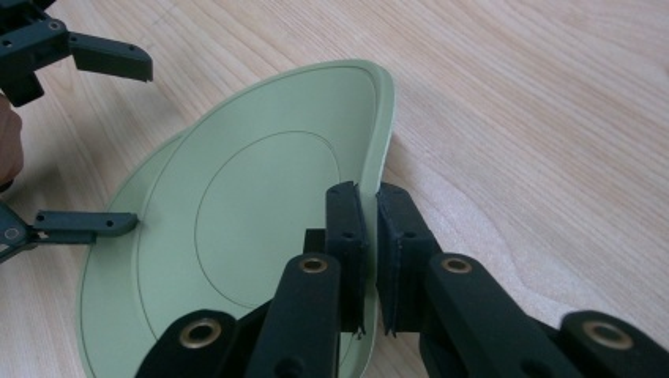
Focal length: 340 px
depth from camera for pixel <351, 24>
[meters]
roughly 0.209m

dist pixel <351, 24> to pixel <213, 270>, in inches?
roughly 6.4in

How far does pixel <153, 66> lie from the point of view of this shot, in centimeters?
roughly 25.3cm

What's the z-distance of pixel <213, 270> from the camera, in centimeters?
roughly 16.1cm

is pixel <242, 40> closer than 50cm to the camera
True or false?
true

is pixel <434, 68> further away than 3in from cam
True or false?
true

